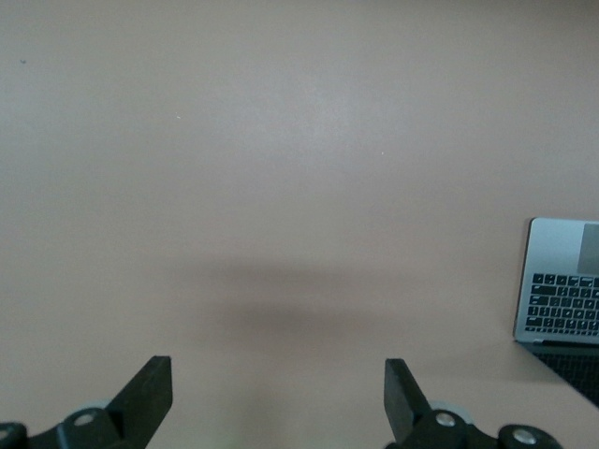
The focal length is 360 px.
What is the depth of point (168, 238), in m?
0.60
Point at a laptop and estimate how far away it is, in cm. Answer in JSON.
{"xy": [556, 326], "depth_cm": 60.1}
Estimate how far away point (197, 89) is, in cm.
56.8
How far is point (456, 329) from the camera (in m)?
0.61
